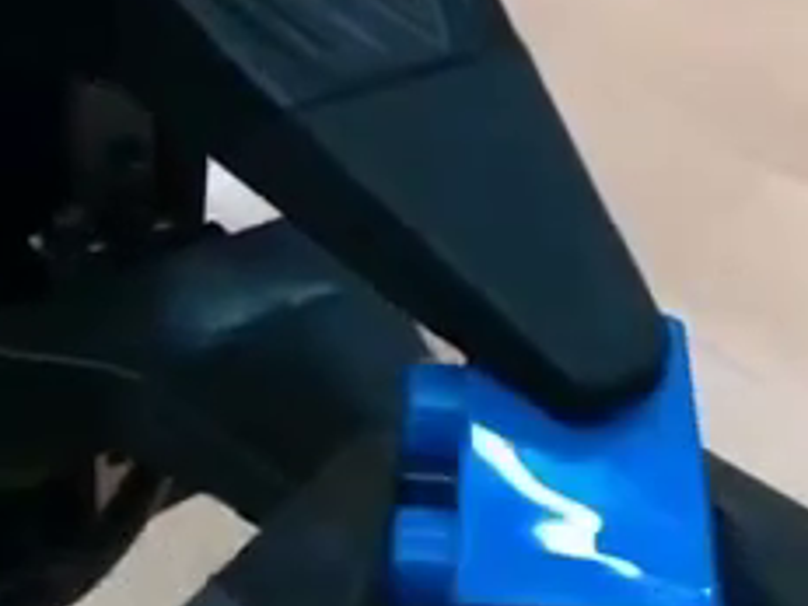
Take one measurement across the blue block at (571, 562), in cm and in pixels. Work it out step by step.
Actual size ≈ 2.3 cm
Edges: (392, 568), (713, 558)
Apparent size = sqrt((713 - 392)^2 + (568 - 558)^2) = 321 px
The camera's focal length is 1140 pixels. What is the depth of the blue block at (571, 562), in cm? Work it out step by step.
Depth = focal length * actual size / apparent size = 1140 * 2.3 / 321 = 8.2 cm
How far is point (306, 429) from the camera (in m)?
0.13
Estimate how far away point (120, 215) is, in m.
0.15
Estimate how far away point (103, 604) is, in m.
0.36
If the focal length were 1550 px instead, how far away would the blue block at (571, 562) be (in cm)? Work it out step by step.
Depth = focal length * actual size / apparent size = 1550 * 2.3 / 321 = 11.1 cm
